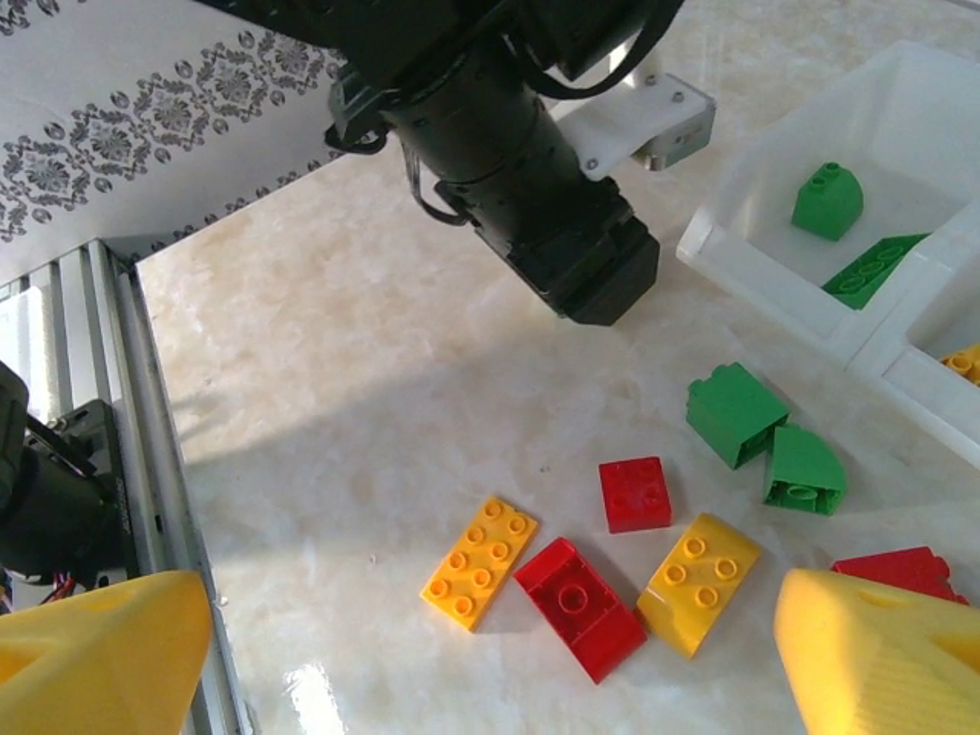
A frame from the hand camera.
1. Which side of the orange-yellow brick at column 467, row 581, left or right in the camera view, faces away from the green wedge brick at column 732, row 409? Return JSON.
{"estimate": "left"}
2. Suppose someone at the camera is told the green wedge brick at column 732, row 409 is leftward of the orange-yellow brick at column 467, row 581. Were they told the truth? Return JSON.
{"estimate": "no"}
